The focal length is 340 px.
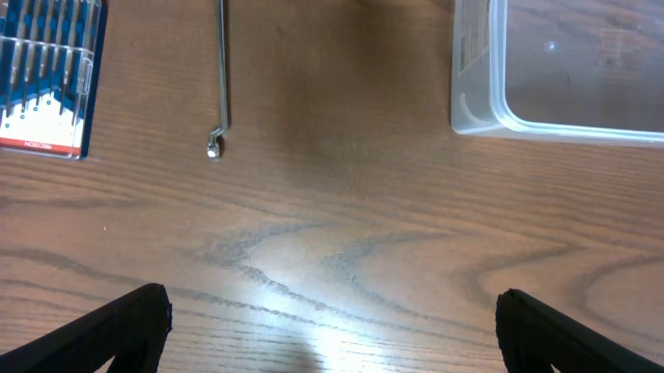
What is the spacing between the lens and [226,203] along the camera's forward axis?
27.6 cm

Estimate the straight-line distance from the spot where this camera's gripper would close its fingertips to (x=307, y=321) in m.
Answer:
0.201

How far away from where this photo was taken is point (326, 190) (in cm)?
27.9

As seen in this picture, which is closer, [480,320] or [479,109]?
[479,109]

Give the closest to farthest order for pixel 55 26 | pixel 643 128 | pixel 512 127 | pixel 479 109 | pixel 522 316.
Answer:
1. pixel 522 316
2. pixel 512 127
3. pixel 479 109
4. pixel 55 26
5. pixel 643 128

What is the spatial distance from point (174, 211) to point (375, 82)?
196mm

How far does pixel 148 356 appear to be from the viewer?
86 millimetres

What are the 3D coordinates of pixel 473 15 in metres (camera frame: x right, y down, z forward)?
(0.096, -0.120, 0.232)

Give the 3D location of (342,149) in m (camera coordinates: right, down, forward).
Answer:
(0.007, -0.031, 0.280)

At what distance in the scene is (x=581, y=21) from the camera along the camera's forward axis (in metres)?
0.286

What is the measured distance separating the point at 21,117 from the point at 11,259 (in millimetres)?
114

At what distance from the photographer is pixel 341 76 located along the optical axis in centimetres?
27.9

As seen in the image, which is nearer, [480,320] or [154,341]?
[154,341]

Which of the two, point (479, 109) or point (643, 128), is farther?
point (643, 128)

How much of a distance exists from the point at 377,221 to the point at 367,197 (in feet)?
0.070

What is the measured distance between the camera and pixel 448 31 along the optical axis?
283 mm

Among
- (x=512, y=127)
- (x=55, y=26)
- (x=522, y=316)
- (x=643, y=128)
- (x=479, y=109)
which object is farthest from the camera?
(x=643, y=128)

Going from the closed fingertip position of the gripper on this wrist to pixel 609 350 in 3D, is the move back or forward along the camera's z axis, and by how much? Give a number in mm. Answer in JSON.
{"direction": "back", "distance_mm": 34}

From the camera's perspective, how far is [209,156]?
0.272 metres

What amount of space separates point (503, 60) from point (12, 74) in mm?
356

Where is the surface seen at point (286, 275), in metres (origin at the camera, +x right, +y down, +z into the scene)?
(-0.040, 0.073, 0.278)

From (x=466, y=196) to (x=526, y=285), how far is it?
0.307 ft

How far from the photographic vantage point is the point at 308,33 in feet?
0.912

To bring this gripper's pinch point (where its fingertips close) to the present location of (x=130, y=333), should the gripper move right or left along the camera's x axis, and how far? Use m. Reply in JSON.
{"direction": "left", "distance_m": 0.047}

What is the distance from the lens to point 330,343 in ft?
0.918

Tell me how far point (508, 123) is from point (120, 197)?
0.943ft

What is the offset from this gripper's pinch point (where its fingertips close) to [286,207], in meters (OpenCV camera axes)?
(-0.039, -0.017, 0.183)
